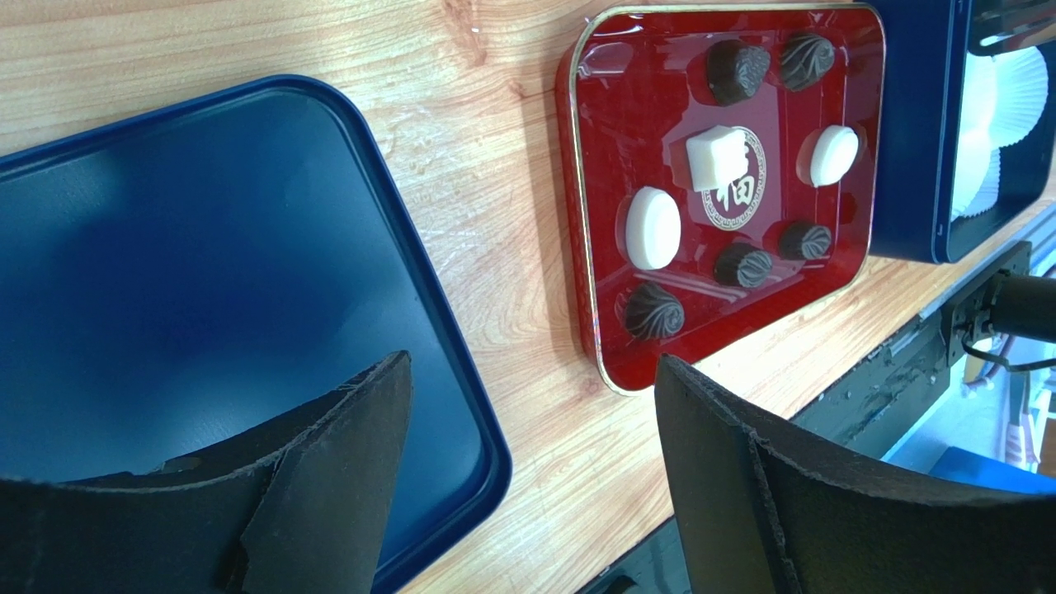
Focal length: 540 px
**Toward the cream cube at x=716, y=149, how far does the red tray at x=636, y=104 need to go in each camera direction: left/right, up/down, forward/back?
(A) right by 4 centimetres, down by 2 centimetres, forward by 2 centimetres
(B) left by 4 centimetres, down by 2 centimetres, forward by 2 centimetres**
(A) right by 4 centimetres, down by 2 centimetres, forward by 2 centimetres

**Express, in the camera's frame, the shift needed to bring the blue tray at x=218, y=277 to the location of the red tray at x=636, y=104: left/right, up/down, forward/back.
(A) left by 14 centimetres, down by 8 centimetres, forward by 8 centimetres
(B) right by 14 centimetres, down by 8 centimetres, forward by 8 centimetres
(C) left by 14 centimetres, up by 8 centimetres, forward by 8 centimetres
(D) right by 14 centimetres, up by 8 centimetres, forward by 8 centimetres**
(D) right by 14 centimetres, up by 8 centimetres, forward by 8 centimetres

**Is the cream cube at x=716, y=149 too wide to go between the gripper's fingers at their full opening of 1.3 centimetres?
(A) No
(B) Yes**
(B) Yes

